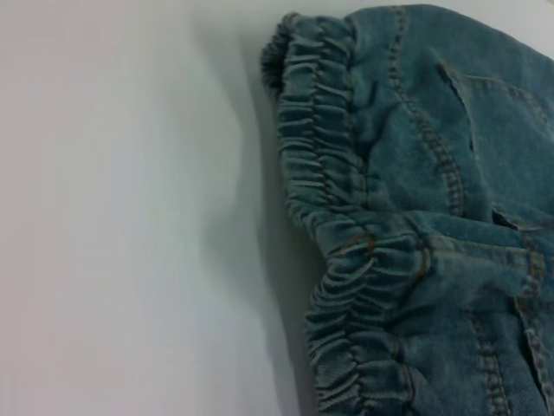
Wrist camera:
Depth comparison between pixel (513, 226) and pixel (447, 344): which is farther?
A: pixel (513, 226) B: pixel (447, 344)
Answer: A
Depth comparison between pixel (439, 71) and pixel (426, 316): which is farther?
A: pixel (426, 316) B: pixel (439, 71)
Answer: B
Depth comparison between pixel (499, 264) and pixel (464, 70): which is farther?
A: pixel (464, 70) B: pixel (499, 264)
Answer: A
